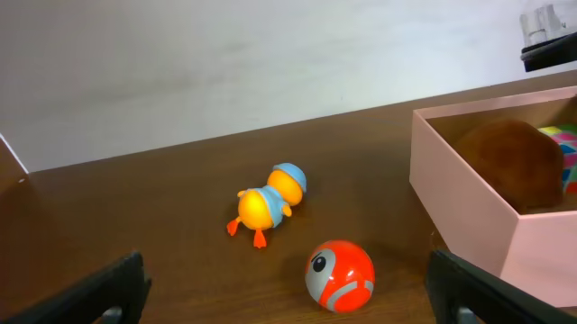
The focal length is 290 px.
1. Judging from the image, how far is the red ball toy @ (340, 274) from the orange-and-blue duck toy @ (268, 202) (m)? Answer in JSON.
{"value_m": 0.135}
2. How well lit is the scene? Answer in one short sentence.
The scene is lit well enough to see the objects clearly.
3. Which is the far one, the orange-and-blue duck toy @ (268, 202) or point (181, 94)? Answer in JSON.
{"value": "point (181, 94)"}
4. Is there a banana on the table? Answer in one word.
No
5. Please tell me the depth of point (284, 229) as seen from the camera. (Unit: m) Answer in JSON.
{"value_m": 0.355}
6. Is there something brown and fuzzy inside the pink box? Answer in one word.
Yes
